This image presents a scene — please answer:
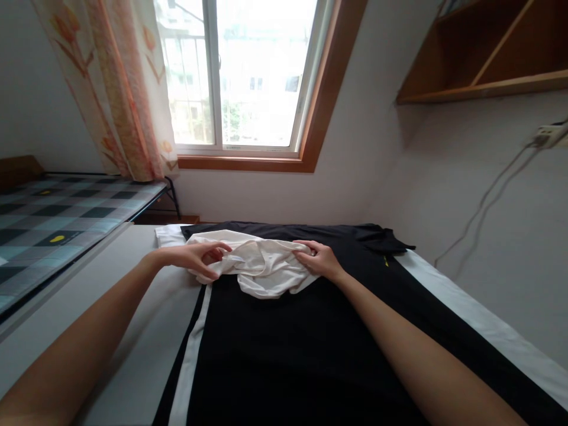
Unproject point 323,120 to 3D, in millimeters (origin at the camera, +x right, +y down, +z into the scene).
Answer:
(210, -693, 1123)

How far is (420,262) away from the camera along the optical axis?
52.7 centimetres

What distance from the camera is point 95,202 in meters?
0.744

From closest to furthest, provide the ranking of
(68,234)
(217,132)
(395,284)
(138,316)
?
(138,316), (395,284), (68,234), (217,132)

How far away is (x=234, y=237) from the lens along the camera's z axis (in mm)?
491

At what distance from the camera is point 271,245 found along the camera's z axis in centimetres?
43.1

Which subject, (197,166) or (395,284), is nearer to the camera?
(395,284)

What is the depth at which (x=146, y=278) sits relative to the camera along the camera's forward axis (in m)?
0.261

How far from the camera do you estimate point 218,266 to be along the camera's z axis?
0.391 metres

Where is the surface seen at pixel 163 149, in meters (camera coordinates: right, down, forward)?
(-0.714, -0.501, 0.991)

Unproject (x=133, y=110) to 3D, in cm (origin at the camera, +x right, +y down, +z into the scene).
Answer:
(-72.4, -66.0, 78.2)

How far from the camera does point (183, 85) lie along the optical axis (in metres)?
5.285

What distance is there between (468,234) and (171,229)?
1.223 metres

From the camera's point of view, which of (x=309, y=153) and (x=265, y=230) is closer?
(x=265, y=230)

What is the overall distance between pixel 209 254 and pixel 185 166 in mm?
998

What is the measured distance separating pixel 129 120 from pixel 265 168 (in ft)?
2.572

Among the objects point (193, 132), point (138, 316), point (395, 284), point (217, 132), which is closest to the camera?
point (138, 316)

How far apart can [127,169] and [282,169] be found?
92.7cm

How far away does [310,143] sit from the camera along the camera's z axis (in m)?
1.165

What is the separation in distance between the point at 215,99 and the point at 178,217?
993mm

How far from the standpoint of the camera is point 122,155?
2.784 ft

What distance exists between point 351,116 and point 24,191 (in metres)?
1.885

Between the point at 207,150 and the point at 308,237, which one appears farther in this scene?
the point at 207,150
